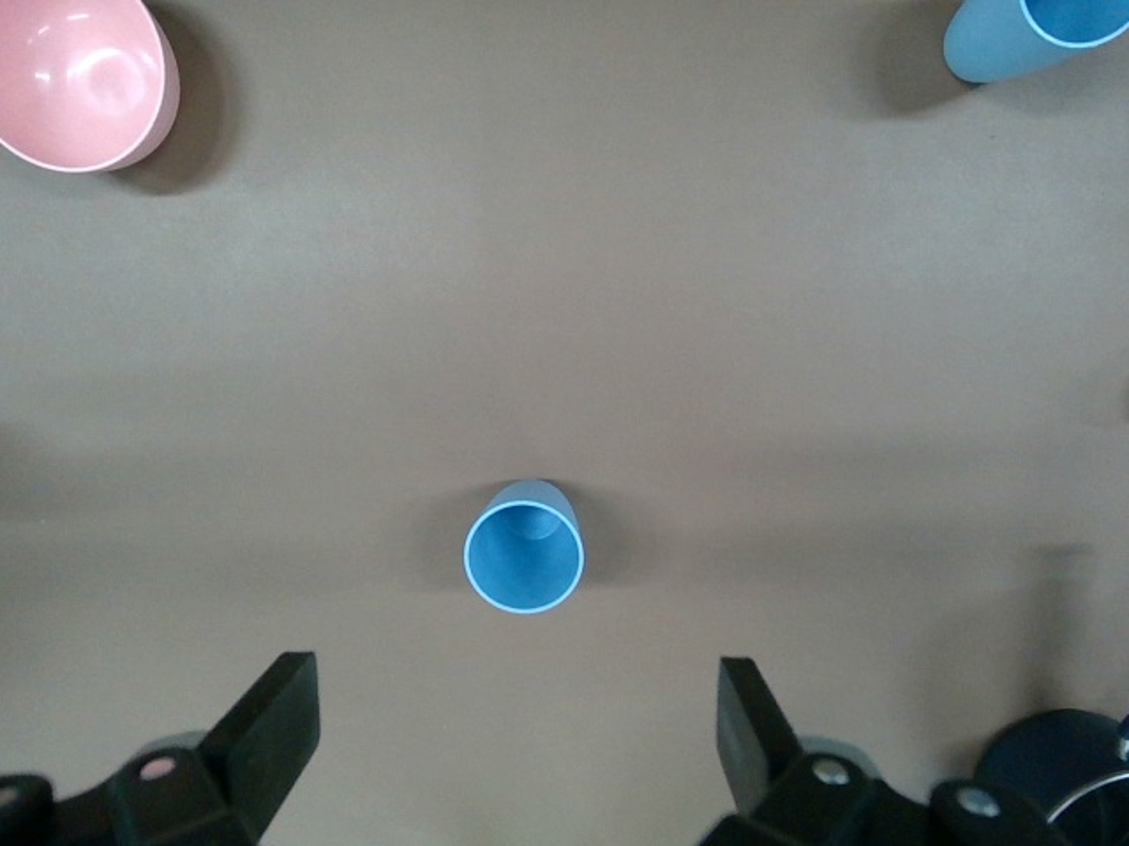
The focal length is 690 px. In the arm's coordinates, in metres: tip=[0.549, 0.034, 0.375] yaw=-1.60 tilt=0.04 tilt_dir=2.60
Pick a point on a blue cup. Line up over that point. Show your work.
Blue cup: at (523, 554)
Spot straight below the gripper: (559, 431)
Gap right in the image ≈ -0.029 m
Gap up in the image ≈ -0.093 m
Image right, in the arm's axes = (cos(yaw), sin(yaw)) = (cos(-1.60), sin(-1.60)) = (-0.029, -1.000)
Image up, in the arm's axes = (-sin(yaw), cos(yaw)) = (1.000, -0.029)
Move = gap right · image right + gap up · image up = -0.029 · (-0.029, -1.000) + (-0.093) · (1.000, -0.029) = (-0.092, 0.032) m
Target = tip + move = (0.549, 0.034) + (-0.092, 0.032) = (0.457, 0.066) m
Length of the move = √((-0.092)² + 0.032²) = 0.097 m
Lined up already (within 0.02 m)? 0.097 ≥ 0.02, so no
